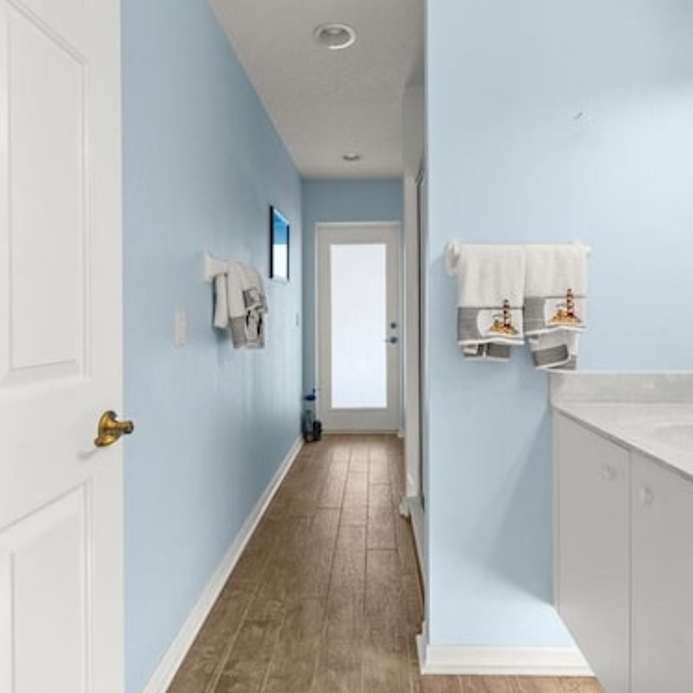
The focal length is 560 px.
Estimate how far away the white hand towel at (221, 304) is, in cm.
226.9
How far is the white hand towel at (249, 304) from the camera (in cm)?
247.3
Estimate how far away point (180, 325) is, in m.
1.92
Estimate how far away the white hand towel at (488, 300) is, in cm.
173.0
